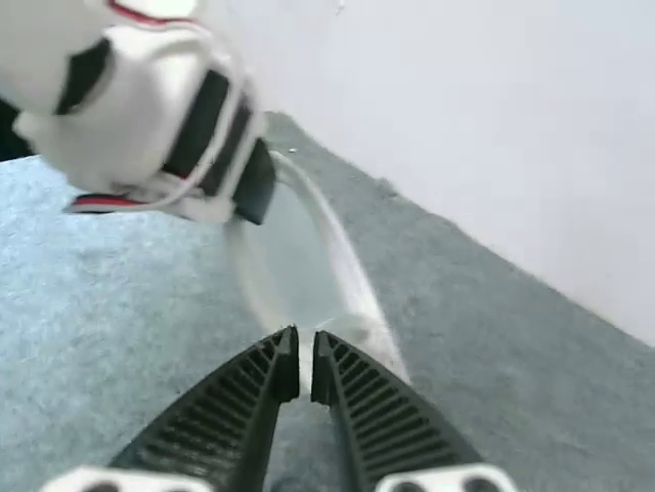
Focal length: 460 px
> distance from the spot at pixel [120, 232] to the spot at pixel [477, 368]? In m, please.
Close to 0.357 m.
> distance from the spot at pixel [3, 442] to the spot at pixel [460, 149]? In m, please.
Close to 0.471 m.
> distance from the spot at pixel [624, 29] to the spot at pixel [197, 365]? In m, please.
Close to 0.427 m.
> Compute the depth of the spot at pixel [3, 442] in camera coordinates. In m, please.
It's about 0.283 m away.
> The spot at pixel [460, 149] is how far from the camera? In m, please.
Approximately 0.511 m.
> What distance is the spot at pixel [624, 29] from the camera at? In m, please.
About 0.369 m.
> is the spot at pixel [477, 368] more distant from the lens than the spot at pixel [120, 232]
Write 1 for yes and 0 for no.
0
